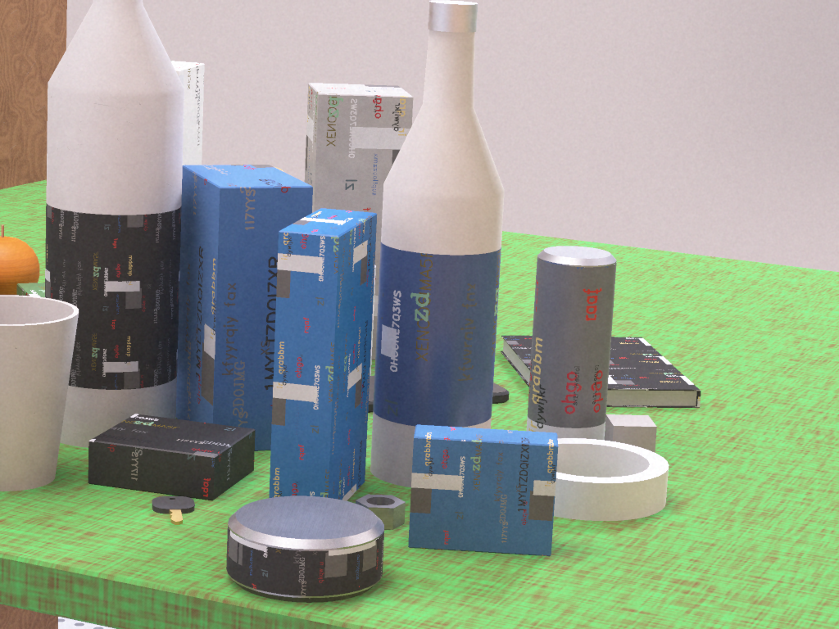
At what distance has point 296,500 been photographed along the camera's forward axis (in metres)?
1.192

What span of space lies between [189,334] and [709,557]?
0.400 meters

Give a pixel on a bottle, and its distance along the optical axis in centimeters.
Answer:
(437, 259), 131.6 centimeters

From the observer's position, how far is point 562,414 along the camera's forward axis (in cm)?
143.2

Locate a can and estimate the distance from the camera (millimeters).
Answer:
(571,341), 1422 millimeters

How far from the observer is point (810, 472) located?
1.426 meters

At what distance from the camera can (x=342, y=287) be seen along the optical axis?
1.250 m

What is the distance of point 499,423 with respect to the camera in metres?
1.510

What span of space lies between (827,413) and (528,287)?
1.528ft

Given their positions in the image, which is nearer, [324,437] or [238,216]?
[324,437]

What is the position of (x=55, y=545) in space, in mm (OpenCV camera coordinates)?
(-205, 130, 1206)

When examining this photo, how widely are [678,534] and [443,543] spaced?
15.0 centimetres

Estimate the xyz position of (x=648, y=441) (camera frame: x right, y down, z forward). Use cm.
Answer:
(15.1, 8.4, 141.3)

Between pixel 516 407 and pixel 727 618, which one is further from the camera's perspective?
pixel 516 407

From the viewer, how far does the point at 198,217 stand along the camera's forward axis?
141.1 centimetres

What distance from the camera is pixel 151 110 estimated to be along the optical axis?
1.362 meters

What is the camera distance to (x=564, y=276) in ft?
4.639

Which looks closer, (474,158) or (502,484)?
(502,484)

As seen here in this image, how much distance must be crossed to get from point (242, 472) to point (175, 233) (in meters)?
0.170
